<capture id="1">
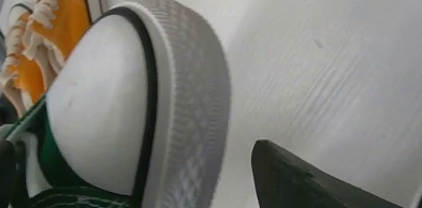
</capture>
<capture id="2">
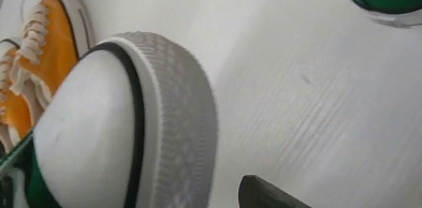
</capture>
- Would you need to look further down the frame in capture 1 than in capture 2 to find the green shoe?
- No.
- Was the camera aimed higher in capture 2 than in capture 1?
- Yes.
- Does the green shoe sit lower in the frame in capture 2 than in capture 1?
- Yes.
